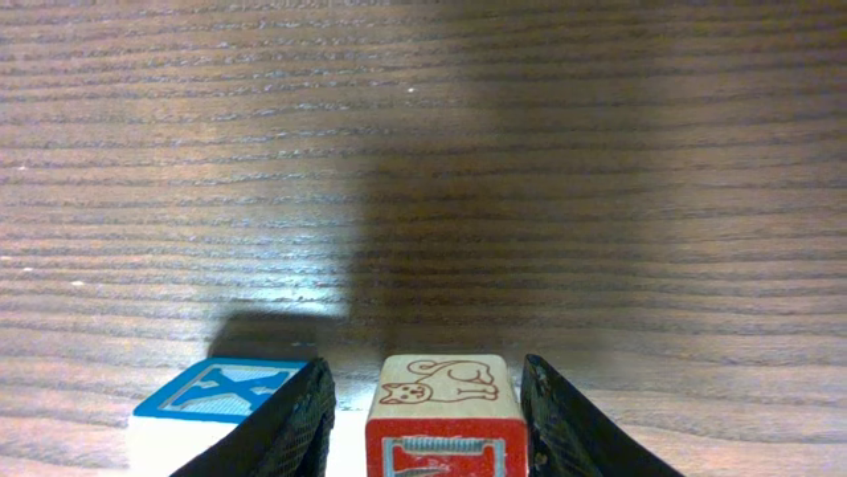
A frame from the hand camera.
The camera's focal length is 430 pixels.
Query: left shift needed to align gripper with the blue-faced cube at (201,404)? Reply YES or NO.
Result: YES
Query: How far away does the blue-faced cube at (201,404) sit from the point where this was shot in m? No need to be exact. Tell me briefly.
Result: Roughly 0.09 m from the viewpoint.
